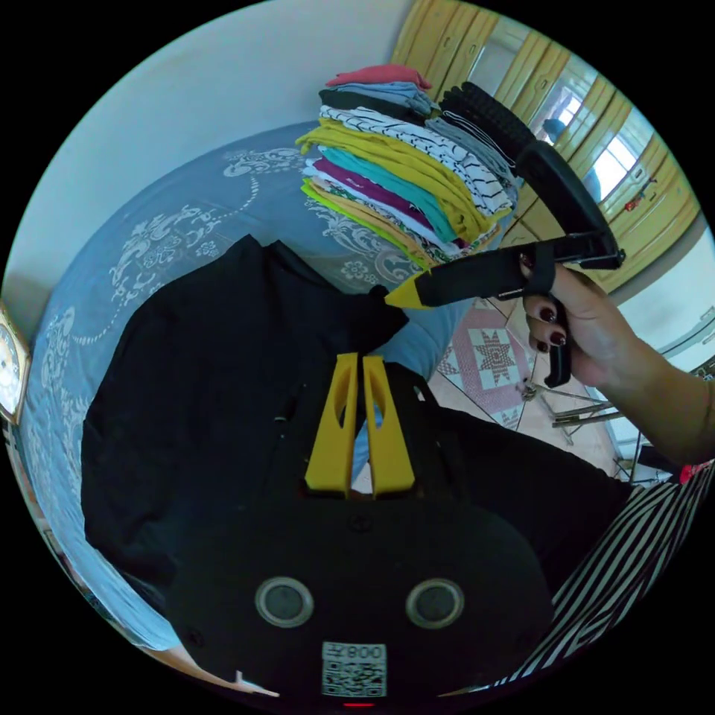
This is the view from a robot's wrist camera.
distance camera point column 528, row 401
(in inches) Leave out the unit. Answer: 55.3
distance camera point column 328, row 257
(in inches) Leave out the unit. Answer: 17.1
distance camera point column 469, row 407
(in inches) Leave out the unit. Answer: 50.2
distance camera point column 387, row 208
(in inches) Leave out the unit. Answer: 16.7
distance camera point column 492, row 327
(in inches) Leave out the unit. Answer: 58.7
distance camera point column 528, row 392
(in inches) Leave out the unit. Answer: 55.5
